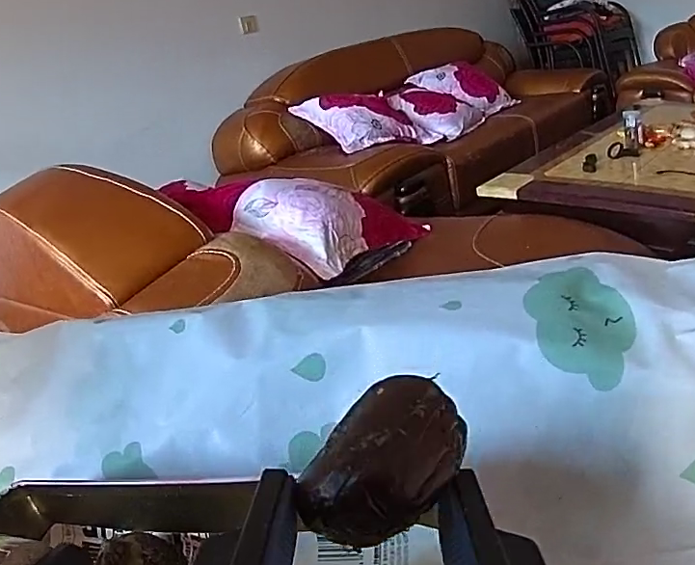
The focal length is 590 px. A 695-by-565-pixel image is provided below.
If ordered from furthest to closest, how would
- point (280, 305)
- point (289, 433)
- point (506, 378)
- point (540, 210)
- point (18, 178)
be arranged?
point (18, 178)
point (540, 210)
point (280, 305)
point (289, 433)
point (506, 378)

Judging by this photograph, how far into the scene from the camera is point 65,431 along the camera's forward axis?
10.70 inches

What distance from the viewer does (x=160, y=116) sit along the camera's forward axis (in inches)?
96.82

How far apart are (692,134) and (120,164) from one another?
2.195 metres

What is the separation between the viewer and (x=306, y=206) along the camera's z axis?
1.322 meters

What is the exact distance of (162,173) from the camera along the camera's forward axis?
250.6 centimetres

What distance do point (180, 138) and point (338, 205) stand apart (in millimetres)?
1463

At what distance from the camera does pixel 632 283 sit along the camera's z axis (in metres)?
0.233

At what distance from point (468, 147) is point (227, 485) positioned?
2312 millimetres

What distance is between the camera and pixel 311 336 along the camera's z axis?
0.250 metres

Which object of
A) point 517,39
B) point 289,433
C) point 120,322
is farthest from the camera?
point 517,39

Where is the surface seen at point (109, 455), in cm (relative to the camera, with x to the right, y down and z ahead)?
(-11.3, 7.9, 25.5)

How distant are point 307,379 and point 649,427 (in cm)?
13.7

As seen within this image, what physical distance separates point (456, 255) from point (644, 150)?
0.795m

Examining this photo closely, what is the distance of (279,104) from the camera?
2544 millimetres

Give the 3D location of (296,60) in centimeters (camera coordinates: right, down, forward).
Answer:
(-26.4, -114.4, 289.1)

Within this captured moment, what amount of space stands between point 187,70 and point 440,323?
259.5 centimetres

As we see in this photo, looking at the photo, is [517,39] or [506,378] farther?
[517,39]

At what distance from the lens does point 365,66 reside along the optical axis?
2859mm

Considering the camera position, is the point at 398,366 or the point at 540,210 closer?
the point at 398,366

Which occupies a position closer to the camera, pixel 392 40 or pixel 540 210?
pixel 540 210

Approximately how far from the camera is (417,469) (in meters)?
0.105

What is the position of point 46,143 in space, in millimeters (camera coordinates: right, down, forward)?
(-1212, -583, 2136)
